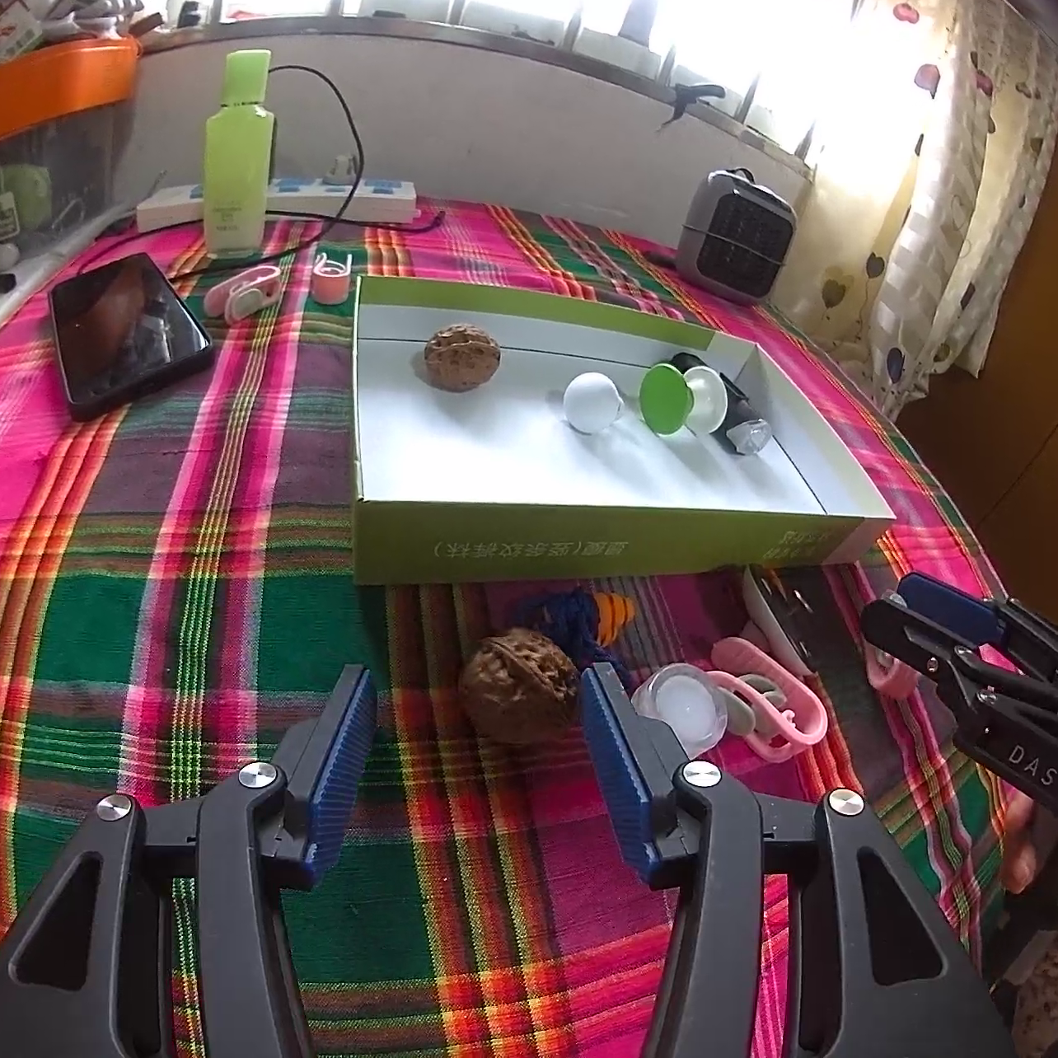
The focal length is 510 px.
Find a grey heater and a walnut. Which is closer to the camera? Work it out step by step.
Grey heater: pixel (740, 227), depth ≈ 37.6 cm
Walnut: pixel (461, 357), depth ≈ 19.9 cm
Compare the depths: 19.9 < 37.6
Answer: walnut
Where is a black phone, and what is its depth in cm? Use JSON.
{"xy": [127, 338], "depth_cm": 19.0}
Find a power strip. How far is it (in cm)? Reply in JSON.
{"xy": [383, 200], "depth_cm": 35.2}
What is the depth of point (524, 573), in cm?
15.5
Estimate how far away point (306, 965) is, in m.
0.082
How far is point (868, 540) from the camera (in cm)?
19.0
